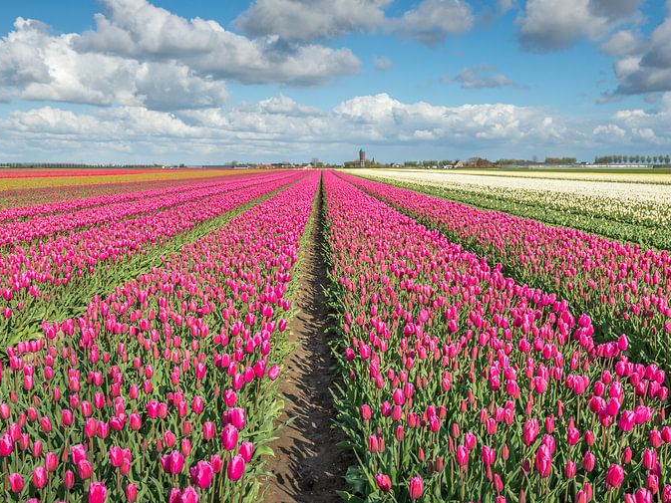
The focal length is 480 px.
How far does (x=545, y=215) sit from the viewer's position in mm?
20582

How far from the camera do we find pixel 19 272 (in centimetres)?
762

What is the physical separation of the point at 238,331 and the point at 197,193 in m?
27.1

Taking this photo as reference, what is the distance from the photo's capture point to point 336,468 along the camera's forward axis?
4.10 metres

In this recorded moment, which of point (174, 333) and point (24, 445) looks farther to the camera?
point (174, 333)

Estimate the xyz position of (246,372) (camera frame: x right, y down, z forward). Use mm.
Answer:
(-707, 962, 3873)

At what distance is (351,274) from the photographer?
27.3 feet

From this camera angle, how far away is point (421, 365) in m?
4.51

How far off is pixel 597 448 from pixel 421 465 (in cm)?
133

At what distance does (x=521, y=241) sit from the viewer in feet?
36.2

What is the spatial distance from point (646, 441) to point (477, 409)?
1195mm

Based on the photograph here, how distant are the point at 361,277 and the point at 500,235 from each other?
19.4ft

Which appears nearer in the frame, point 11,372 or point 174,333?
point 11,372

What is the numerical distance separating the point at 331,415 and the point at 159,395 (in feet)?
5.91

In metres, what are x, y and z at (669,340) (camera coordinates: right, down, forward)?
(3.69, 0.98, 5.27)

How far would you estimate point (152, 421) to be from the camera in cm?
354

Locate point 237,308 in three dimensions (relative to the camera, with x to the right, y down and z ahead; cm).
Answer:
(-130, 76, 649)

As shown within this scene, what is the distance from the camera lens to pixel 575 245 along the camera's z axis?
1009 cm

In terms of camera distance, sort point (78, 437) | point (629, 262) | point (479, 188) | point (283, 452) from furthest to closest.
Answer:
point (479, 188) > point (629, 262) > point (283, 452) > point (78, 437)

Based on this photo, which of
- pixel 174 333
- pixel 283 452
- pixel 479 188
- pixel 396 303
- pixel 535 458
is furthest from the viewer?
pixel 479 188

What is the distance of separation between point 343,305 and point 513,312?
2.31 meters

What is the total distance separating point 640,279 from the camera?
7.76 m
